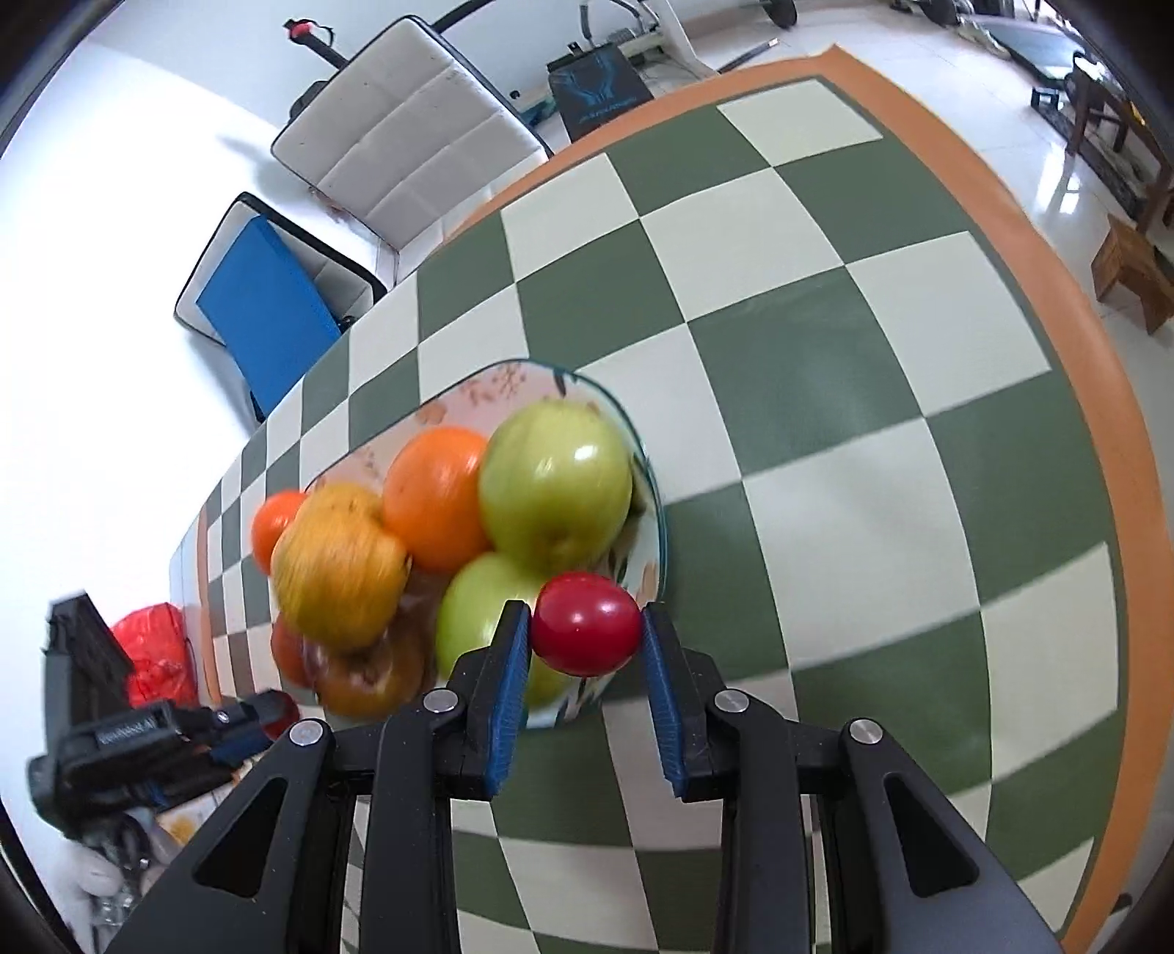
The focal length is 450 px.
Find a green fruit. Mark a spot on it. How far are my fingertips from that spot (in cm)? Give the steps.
Where the fingertips would meet: at (586, 623), depth ≈ 12.9 cm
Green fruit: at (556, 475), depth ≈ 13.5 cm
Forward = object depth − fingertip depth = 13.5 − 12.9 = 0.6 cm
Right of the fingertips ≈ -0.9 cm
Down from the fingertips ≈ -4.4 cm
Distance = √(forward² + right² + down²) = √(0.6² + (-0.9)² + (-4.4)²) = 4.5 cm
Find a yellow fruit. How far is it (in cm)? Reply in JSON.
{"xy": [340, 571], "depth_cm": 14.3}
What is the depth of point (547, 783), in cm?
18.6
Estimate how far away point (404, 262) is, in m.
0.832
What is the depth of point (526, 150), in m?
0.687
